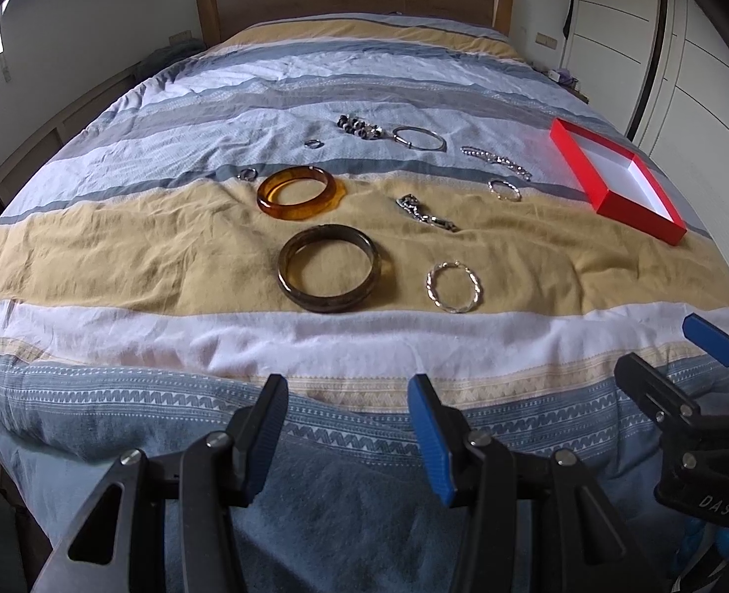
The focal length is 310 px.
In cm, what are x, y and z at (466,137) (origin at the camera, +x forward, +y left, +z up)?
(36.5, -14.3, 21.9)

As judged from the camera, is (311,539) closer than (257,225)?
Yes

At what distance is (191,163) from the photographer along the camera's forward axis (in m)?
0.315

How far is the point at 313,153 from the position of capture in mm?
316

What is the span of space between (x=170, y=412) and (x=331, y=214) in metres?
0.197

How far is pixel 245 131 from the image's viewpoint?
1.172 ft

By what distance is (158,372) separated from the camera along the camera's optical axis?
15.5cm

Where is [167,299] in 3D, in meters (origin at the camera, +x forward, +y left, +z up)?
(0.204, 0.154, -0.002)

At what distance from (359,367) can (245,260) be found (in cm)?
12.0

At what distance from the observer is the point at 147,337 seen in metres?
0.180

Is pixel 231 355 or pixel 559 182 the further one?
pixel 559 182

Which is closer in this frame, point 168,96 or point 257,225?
point 257,225

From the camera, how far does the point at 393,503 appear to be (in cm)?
12.3

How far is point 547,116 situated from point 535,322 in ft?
1.783

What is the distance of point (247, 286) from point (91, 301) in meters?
0.170

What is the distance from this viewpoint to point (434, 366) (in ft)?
0.566

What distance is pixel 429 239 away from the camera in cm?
23.9
